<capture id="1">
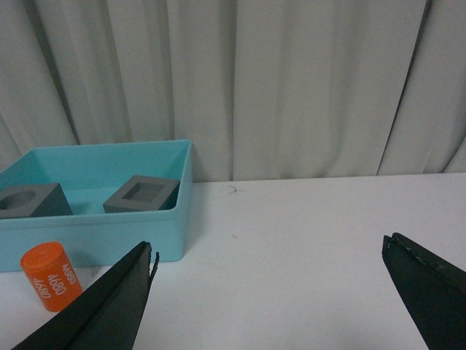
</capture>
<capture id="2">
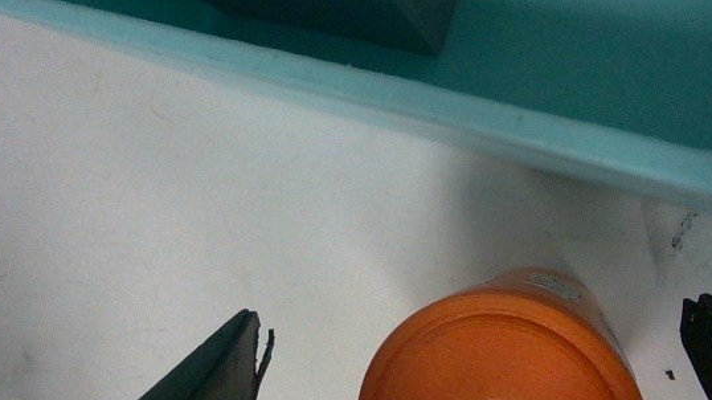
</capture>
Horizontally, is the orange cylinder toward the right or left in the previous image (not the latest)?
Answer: left
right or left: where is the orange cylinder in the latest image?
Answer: right
